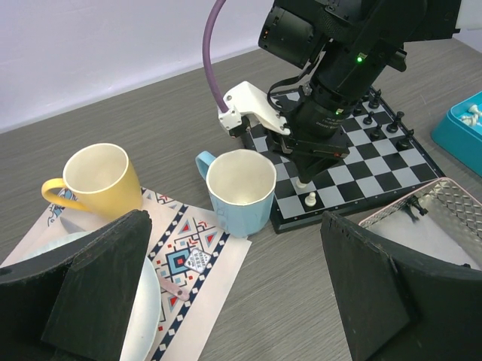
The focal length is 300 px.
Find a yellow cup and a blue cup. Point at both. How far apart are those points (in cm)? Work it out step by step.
Yellow cup: at (99, 173), depth ≈ 41.8 cm
Blue cup: at (239, 177), depth ≈ 40.3 cm
Gap in the image plane ≈ 19.9 cm
Depth gap = 41.8 - 40.3 = 1.5 cm
Straight-line distance = √(gap in the image plane² + depth gap²) = √(19.9² + 1.5²) = 20.0 cm
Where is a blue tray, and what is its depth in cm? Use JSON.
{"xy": [461, 139], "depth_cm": 47.4}
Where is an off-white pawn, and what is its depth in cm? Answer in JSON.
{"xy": [310, 201], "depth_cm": 42.8}
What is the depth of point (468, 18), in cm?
20.5
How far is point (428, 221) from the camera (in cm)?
42.8
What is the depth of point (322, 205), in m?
0.43
